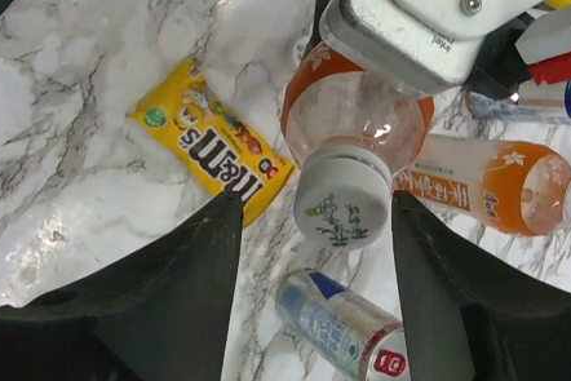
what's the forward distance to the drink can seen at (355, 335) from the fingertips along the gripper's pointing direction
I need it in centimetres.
Close to 3.5 centimetres.
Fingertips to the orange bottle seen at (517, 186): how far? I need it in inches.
I'd put it at 8.1 inches.
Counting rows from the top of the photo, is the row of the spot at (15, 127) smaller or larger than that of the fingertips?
The row number is smaller for the spot at (15, 127).
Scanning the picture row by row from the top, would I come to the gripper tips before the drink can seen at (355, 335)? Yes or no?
Yes.
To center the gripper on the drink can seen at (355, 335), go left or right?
Pretty sure it's right.
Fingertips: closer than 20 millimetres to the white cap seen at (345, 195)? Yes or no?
Yes
